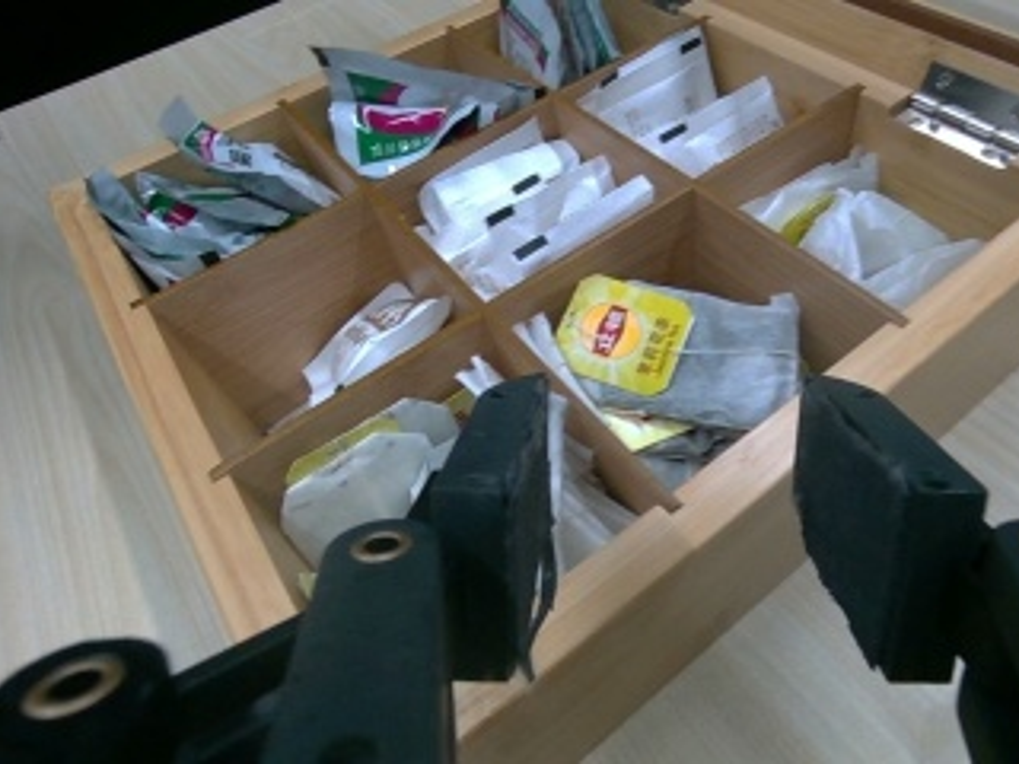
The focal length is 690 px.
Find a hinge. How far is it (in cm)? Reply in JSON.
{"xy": [963, 113], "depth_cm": 20.4}
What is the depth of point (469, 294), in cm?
17.5
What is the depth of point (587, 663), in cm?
13.0
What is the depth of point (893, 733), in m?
0.17
